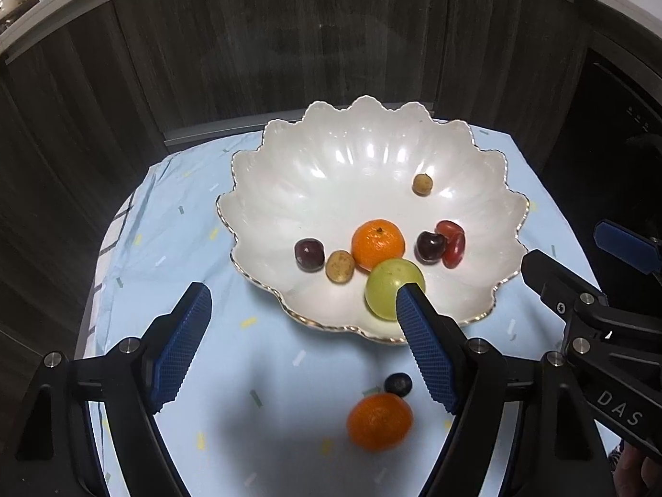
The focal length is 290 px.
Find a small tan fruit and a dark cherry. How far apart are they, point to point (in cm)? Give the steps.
Small tan fruit: at (339, 266), depth ≈ 24.3 cm
Dark cherry: at (308, 254), depth ≈ 25.2 cm
Offset in the image plane ≈ 2.7 cm
Depth offset = 25.2 - 24.3 = 0.9 cm
Total distance = √(offset in the image plane² + depth offset²) = √(2.7² + 0.9²) = 2.8 cm
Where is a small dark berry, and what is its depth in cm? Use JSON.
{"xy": [398, 383], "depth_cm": 18.7}
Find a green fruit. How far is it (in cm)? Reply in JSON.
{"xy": [391, 282], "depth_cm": 20.2}
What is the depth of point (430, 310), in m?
0.090
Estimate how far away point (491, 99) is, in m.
0.538
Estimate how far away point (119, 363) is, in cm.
6.1
